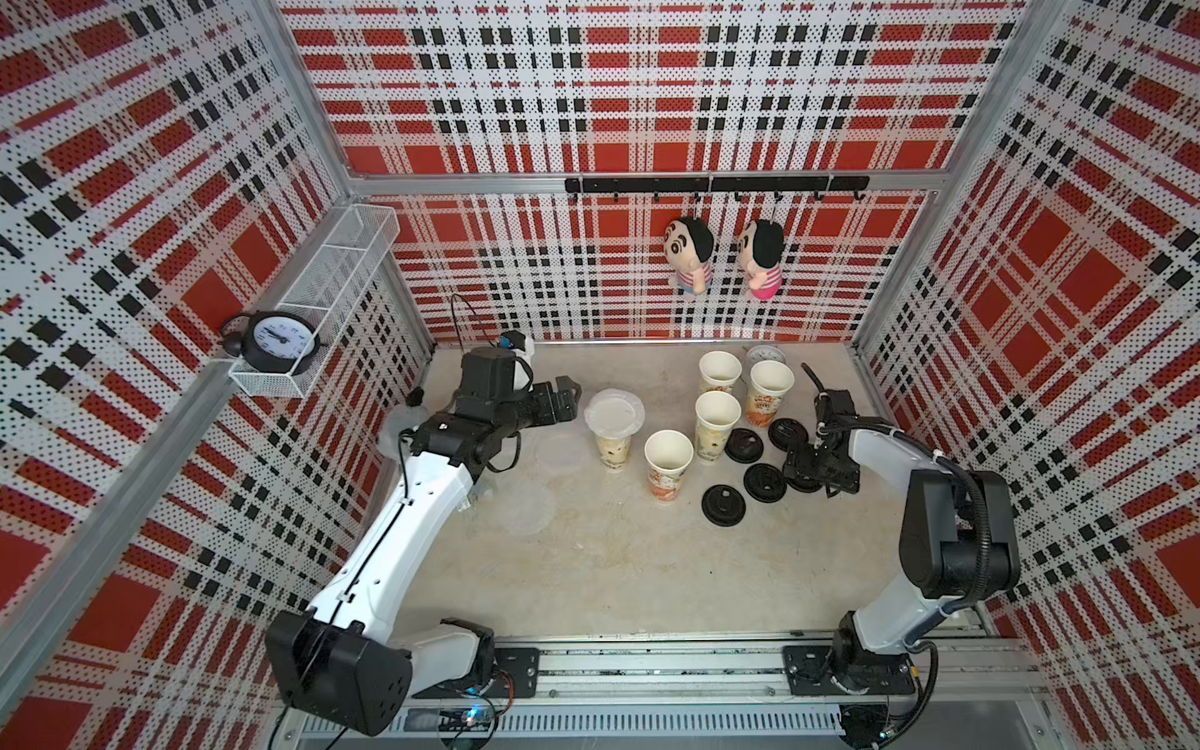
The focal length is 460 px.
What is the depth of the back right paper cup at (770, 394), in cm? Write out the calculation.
Edges: (766, 427), (774, 360)
Actual size: about 15.2 cm
Apparent size = sqrt((774 - 766)^2 + (427 - 360)^2) = 67 px
Distance from the camera = focal length * actual size / apparent size = 460 * 15.2 / 67 = 104.4 cm
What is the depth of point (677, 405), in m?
1.12
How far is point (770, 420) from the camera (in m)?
1.02
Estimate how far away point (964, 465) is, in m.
0.91
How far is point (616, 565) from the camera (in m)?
0.87
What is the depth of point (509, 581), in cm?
85.0
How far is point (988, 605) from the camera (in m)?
0.85
